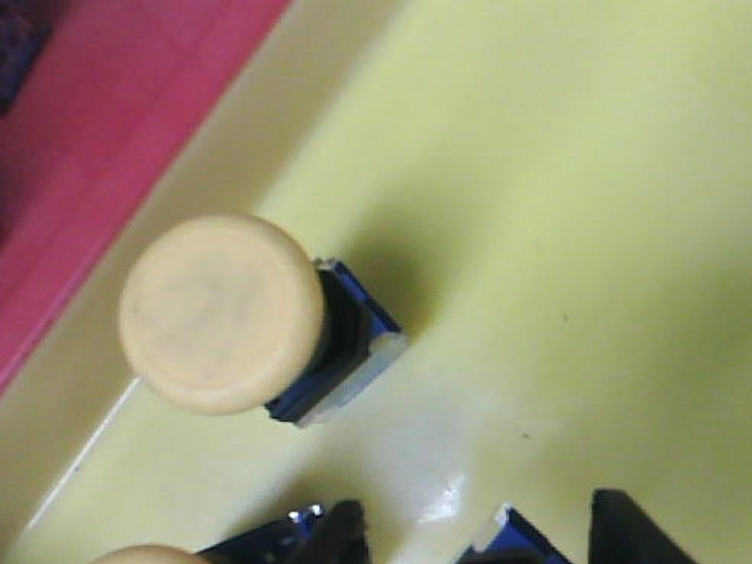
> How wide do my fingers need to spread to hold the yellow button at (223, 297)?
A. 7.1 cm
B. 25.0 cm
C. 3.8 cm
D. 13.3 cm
C
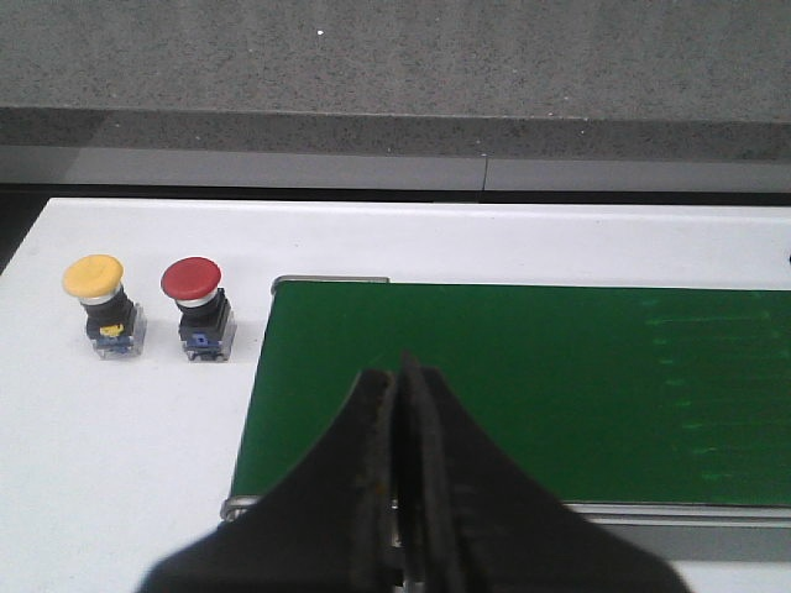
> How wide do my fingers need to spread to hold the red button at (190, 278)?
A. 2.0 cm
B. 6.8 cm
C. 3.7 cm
C
